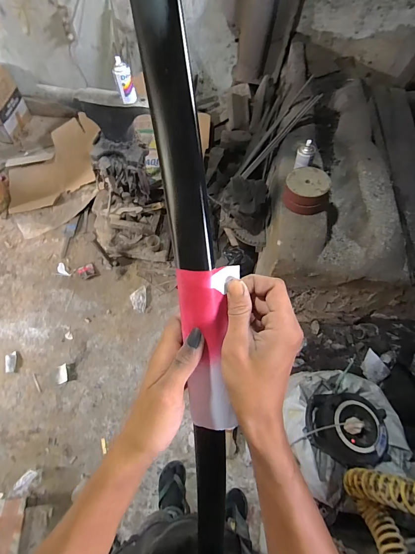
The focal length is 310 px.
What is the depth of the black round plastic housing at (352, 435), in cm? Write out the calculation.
Edge pixels: (305, 436), (388, 436)
Physical size ≈ 25.1 cm
Apparent size = 388 - 305 = 83 px
Depth = focal length × physical size / apparent size = 310 × 25.1 / 83 = 93.7 cm
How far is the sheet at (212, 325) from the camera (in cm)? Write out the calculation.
Edge pixels: (207, 271), (207, 429)
Physical size ≈ 14.8 cm
Apparent size = 429 - 271 = 158 px
Depth = focal length × physical size / apparent size = 310 × 14.8 / 158 = 29.0 cm
